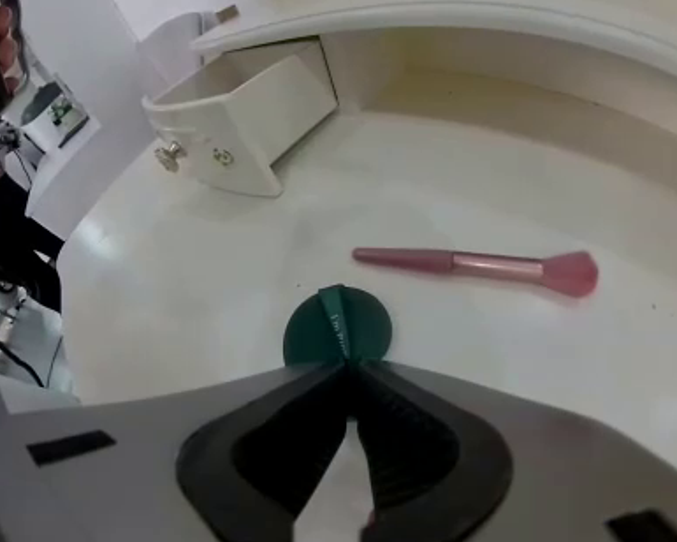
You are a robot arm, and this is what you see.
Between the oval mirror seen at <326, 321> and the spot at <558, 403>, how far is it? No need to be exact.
I can't answer that: there isn't an oval mirror in the photo.
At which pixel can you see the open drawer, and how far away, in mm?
<252, 109>, 142 mm
